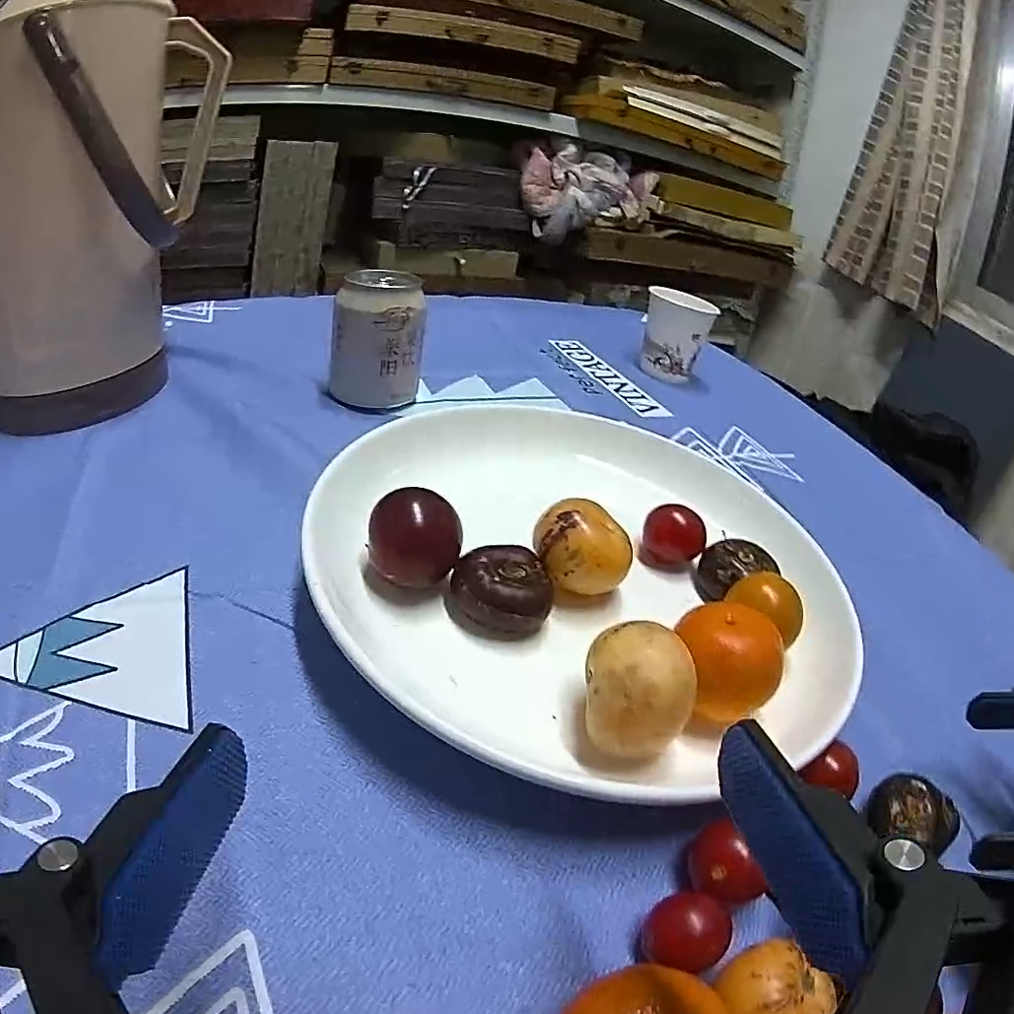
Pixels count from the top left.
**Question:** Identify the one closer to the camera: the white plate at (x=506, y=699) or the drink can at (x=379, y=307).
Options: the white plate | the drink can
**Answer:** the white plate

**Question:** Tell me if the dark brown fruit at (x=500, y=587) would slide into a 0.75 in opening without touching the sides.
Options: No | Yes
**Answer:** No

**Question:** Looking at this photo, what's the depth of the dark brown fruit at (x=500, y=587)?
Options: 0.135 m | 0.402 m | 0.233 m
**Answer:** 0.233 m

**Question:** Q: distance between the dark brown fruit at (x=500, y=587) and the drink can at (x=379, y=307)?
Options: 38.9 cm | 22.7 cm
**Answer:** 22.7 cm

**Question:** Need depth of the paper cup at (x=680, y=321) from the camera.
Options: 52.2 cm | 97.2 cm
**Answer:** 52.2 cm

